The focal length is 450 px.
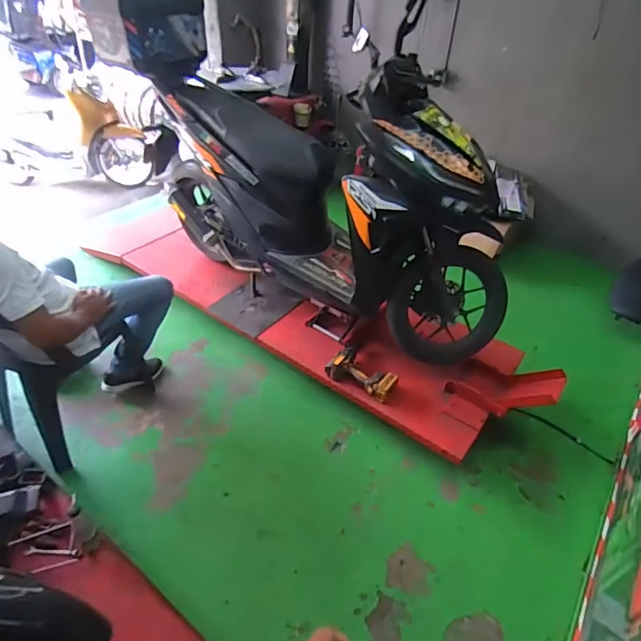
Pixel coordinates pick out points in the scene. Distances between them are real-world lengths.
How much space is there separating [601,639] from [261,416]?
1248 mm

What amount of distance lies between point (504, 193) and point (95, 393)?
2314mm

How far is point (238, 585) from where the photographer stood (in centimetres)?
135.2

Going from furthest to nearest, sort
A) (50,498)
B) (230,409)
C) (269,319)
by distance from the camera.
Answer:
(269,319), (230,409), (50,498)

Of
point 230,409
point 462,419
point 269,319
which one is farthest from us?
point 269,319

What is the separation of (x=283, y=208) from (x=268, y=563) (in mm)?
1247

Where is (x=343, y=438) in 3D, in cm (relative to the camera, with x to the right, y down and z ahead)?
(8.8, 46.0, 174.2)

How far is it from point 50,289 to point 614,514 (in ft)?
6.346

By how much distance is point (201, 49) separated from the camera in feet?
6.140

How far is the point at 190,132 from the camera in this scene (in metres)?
1.731

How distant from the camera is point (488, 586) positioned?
1354 mm

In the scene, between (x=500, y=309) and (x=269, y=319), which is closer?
(x=500, y=309)

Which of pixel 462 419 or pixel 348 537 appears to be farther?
pixel 462 419

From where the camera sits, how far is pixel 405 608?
130.5 cm

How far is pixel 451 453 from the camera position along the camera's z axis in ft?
5.115

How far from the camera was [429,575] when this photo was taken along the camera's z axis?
4.487 feet

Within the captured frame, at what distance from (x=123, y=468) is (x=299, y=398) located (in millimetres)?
703

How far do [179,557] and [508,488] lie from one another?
114.2cm

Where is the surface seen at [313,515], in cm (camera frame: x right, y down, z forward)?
(-2.4, 66.3, 152.2)

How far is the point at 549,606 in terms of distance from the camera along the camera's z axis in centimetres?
131.0

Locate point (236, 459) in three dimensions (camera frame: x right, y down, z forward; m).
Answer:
(-0.317, 0.526, 1.687)

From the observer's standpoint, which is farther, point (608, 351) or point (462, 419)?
point (608, 351)

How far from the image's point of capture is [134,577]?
1219 mm
